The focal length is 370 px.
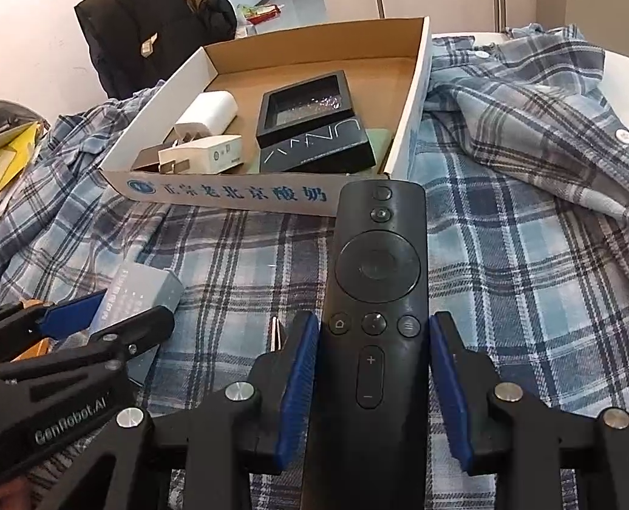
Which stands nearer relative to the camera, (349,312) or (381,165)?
(349,312)

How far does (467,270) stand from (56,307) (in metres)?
0.222

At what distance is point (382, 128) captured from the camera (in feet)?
0.814

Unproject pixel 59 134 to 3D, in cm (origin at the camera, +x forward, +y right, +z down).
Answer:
(41.7, -36.8, -15.7)

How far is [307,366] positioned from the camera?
0.100 m

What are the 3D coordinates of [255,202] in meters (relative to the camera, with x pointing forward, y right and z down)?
(0.227, -0.037, -0.032)

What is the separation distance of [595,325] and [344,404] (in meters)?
0.124

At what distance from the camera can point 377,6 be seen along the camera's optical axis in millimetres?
1349

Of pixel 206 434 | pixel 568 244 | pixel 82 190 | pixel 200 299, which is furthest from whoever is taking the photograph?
pixel 82 190

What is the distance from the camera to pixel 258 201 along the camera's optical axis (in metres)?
0.225

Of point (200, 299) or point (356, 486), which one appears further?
point (200, 299)

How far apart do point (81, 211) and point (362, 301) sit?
1.002 feet

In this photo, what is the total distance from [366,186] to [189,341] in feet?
0.422

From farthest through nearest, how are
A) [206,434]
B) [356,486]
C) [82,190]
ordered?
1. [82,190]
2. [356,486]
3. [206,434]

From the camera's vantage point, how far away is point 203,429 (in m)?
0.069

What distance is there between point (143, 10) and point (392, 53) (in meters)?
1.360

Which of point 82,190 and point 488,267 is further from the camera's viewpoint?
point 82,190

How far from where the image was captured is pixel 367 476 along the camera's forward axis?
9.1 centimetres

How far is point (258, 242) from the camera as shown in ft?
0.737

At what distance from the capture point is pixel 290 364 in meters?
0.092

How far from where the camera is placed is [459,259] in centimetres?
17.1

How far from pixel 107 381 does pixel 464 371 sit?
0.392 feet

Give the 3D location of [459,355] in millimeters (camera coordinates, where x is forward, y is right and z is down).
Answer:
(89, 37, 27)
